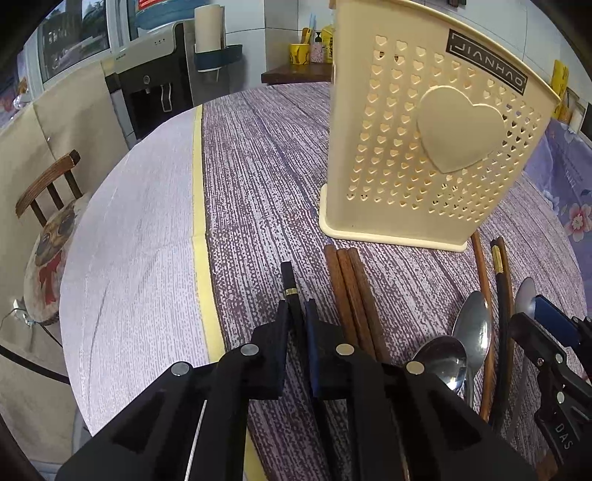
Depth reading at pixel (380, 304)? I need it in cm. Roughly is fine. Leave out the unit. Answer: 13
Could you estimate how far pixel (384, 104) is from the camera? I need it in cm. Roughly is fine. Leave out the unit. Answer: 8
How far is it from pixel (446, 398) over to pixel (130, 297)? I need it in cm. Roughly is fine. Leave out the unit. Answer: 18
Say whether pixel (446, 398) sits closer to the lens than pixel (106, 280) does. Answer: yes
